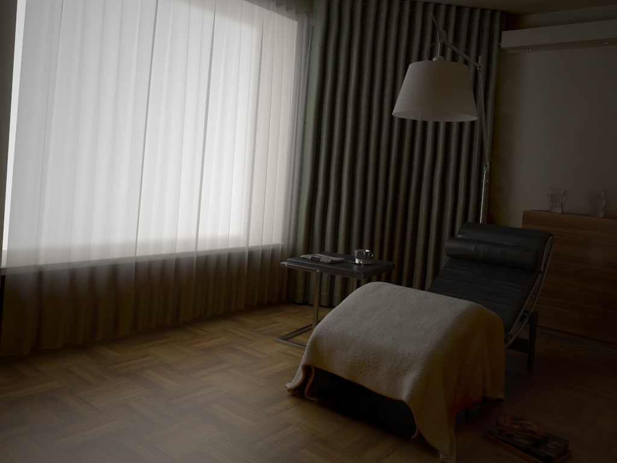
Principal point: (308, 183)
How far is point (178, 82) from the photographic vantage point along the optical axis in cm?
331

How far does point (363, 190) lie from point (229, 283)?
50.0 inches

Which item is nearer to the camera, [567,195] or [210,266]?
[210,266]

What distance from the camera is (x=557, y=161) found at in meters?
4.19

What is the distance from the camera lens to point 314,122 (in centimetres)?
415

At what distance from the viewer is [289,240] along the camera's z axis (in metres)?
4.17

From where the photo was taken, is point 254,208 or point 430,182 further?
point 430,182

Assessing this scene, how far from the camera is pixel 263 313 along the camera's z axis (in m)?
3.91

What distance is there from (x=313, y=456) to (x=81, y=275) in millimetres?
1613

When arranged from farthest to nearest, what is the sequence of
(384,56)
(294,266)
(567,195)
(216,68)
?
(384,56)
(567,195)
(216,68)
(294,266)

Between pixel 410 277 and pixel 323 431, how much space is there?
2.38m

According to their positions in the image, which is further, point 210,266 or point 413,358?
point 210,266

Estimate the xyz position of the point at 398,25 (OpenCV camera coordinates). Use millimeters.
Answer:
(721, -1268, 4257)

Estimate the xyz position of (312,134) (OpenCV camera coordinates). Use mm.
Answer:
(31, -386, 4158)

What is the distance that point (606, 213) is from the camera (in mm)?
3963

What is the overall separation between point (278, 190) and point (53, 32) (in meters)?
1.93

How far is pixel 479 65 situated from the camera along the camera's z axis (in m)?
3.48

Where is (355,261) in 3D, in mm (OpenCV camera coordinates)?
(296, 492, 3369)

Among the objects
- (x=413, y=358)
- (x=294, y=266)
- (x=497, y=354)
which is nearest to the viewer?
(x=413, y=358)

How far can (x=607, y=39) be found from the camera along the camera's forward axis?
3.81 meters

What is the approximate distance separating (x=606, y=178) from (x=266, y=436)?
320 centimetres

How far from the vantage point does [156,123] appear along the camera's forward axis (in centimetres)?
318

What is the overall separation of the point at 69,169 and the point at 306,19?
2215 mm
